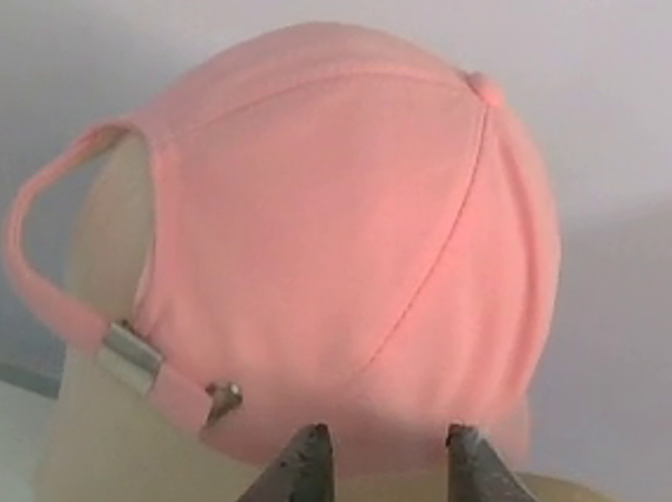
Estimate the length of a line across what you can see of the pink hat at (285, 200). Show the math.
Real size: about 14.4 cm
Endpoints: (260, 464), (303, 27)
Size in pixels = sqrt((303 - 260)^2 + (464 - 27)^2) = 439 px
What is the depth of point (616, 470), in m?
1.00
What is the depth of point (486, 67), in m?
0.65
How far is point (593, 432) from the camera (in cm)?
94.5
